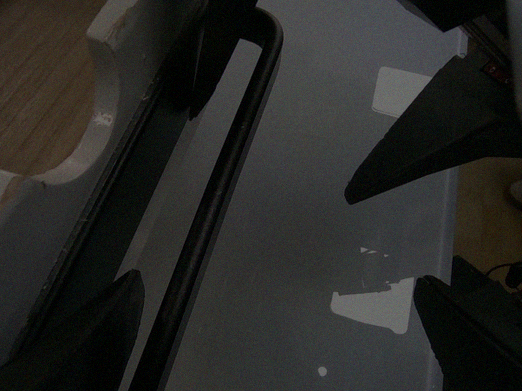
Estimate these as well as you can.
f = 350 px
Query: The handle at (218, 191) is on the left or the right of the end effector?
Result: left
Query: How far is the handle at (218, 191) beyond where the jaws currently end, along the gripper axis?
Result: 0.5 inches
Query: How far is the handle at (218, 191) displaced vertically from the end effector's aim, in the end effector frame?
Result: up by 1.0 inches
